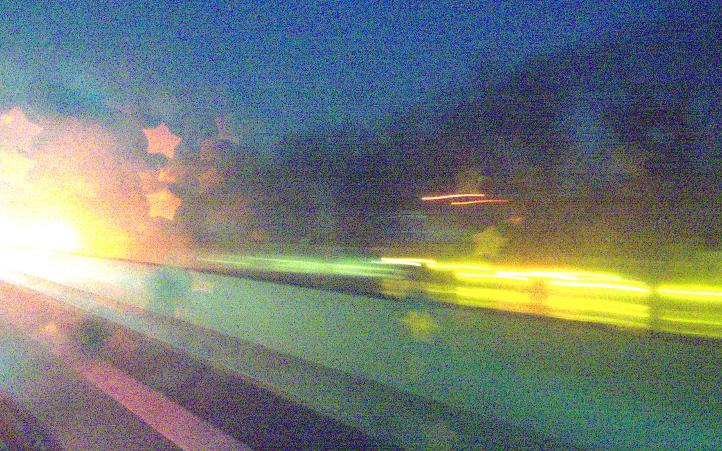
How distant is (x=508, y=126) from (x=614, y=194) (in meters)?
3.97

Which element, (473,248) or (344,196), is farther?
(344,196)

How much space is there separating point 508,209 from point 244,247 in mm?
43097

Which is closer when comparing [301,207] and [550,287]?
[550,287]

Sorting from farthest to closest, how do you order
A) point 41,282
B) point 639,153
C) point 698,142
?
point 639,153
point 698,142
point 41,282

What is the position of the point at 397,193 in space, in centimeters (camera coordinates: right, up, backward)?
(424, 365, -4727)

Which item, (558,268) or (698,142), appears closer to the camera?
(558,268)

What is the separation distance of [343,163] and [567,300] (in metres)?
41.8

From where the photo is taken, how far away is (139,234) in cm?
7807

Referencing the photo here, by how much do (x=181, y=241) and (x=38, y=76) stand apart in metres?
70.7

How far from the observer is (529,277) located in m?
14.2

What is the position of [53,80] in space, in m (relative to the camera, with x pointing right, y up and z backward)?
(-0.90, 0.41, -1.16)

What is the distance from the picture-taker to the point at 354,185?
53924 mm

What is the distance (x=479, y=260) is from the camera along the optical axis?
50.6ft

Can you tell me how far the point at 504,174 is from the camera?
48.4 feet

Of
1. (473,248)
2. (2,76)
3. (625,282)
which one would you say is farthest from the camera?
(473,248)

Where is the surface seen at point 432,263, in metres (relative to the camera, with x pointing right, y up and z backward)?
(2.89, -1.47, -16.55)

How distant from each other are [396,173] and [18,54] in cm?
4589

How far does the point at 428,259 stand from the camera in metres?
16.6

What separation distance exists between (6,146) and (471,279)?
1549 centimetres

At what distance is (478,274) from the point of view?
1529 centimetres

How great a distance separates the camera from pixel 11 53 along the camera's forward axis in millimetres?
972

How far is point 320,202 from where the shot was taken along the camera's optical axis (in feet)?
180
